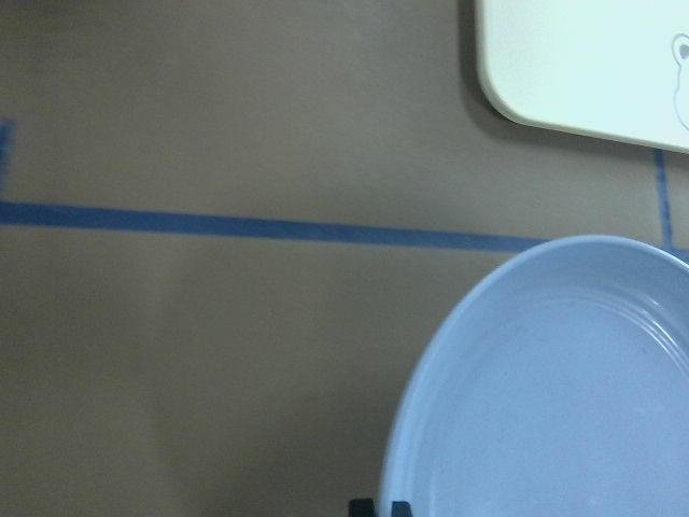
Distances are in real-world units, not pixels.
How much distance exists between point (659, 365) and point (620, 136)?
0.184 meters

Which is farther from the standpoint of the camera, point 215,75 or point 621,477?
point 215,75

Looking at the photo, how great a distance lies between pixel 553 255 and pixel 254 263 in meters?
0.136

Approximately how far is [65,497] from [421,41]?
299mm

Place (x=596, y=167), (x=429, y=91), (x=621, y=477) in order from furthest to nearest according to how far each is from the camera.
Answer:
1. (x=596, y=167)
2. (x=429, y=91)
3. (x=621, y=477)

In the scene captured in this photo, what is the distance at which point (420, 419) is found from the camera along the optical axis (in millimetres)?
177

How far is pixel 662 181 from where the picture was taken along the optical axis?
0.362 metres

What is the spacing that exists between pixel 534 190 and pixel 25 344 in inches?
11.29

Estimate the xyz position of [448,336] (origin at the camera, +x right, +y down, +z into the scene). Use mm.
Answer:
(37, 27, 179)

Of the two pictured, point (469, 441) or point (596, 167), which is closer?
point (469, 441)

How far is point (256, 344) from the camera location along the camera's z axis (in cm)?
24.1

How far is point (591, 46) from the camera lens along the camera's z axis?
34.6cm

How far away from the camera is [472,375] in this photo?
0.190m

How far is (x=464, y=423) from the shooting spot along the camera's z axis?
0.188 metres

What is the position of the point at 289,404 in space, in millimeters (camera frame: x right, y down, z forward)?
(-27, 69, 242)

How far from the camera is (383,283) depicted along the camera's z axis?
0.270m

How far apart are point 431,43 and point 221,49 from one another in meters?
0.129

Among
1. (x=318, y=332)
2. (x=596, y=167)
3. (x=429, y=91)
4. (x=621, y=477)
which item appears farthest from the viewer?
(x=596, y=167)

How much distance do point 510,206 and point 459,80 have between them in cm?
8.5

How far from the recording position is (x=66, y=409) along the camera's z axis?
0.684 feet

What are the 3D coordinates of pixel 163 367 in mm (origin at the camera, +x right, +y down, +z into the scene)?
(-81, 48, 224)

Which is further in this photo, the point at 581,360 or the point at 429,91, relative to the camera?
the point at 429,91

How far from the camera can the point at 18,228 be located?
0.212m
